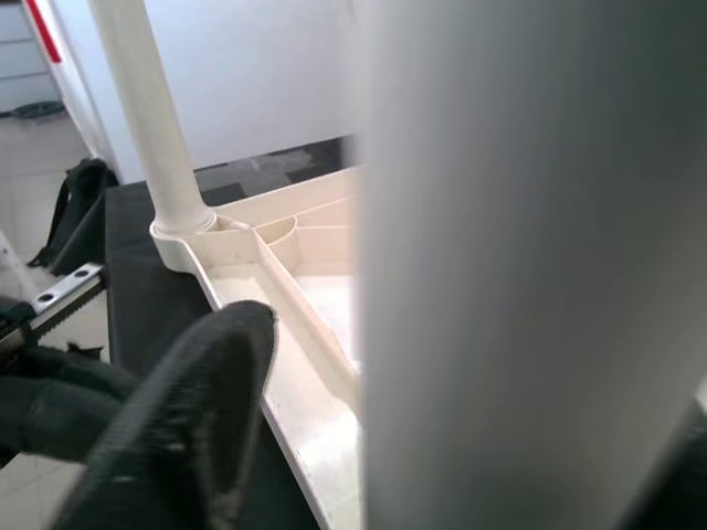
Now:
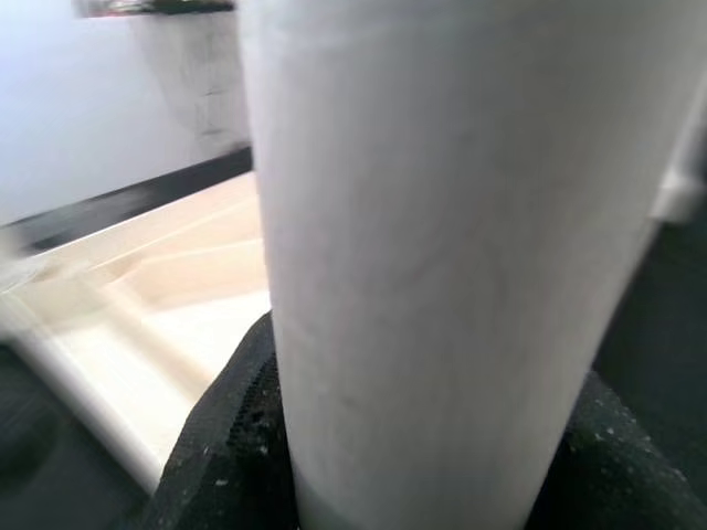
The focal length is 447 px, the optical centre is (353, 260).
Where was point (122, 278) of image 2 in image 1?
[274, 240]
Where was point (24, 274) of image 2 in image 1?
[202, 223]
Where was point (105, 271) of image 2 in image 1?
[262, 230]
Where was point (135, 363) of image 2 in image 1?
hidden
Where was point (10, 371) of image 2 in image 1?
[182, 301]
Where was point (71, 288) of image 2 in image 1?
[234, 241]
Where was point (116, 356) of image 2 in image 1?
hidden
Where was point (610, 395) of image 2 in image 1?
on the gripper
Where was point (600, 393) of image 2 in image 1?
on the gripper
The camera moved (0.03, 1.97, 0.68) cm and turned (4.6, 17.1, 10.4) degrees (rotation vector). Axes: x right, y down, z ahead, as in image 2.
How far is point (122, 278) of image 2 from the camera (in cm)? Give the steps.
In image 1: (274, 240)
Lens distortion: small
With the camera's turn undone = (274, 240) rotated by (-4.6, -17.1, -10.4) degrees = (125, 305)
Shift in y = 305 - 278 = 27 px
Pixels from centre = 305 - 260 = 45 px
Depth = (focal length * move down - pixels from centre * move ahead) / shift = (447 * 1.97 - 45 * 0.68) / 27 = (880.59 - 30.6) / 27 = 849.99 / 27 = 31.5 cm
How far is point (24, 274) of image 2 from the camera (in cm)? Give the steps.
In image 1: (202, 223)
Lens distortion: small
With the camera's turn undone = (202, 223) rotated by (-4.6, -17.1, -10.4) degrees = (30, 302)
Shift in y = 302 - 274 = 28 px
Pixels from centre = 302 - 260 = 42 px
Depth = (focal length * move down - pixels from centre * move ahead) / shift = (447 * 1.97 - 42 * 0.68) / 28 = (880.59 - 28.56) / 28 = 852.03 / 28 = 30.4 cm
